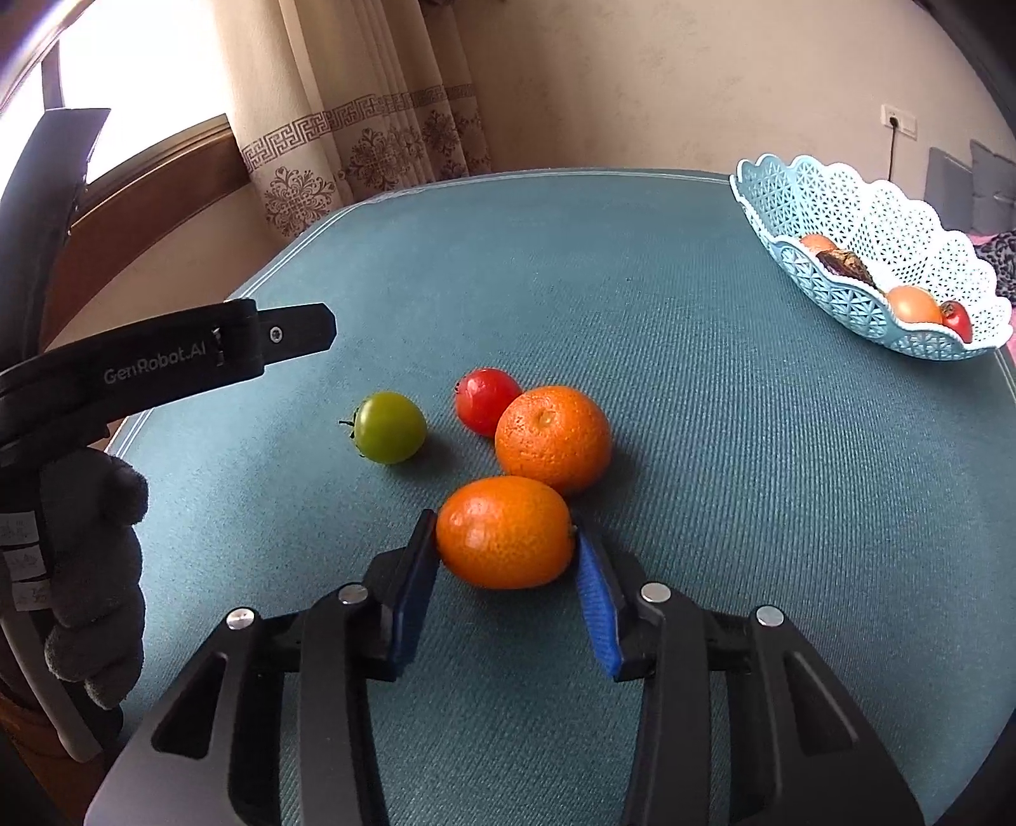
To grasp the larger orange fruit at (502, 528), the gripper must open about 1.5 inches.
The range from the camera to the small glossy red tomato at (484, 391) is 5.9 inches.
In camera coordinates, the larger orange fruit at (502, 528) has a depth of 3.9 inches.
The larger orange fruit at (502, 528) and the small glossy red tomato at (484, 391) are 2.5 inches apart.
